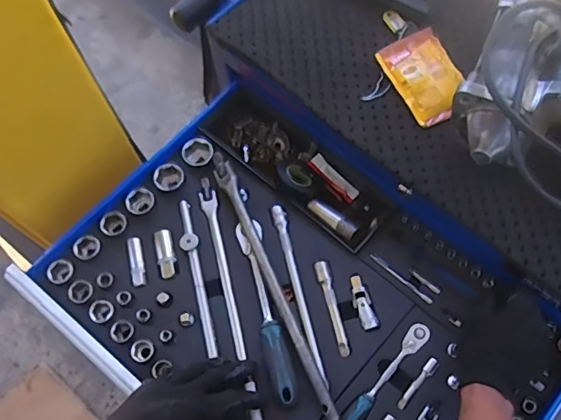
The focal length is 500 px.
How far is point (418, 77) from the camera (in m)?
0.63
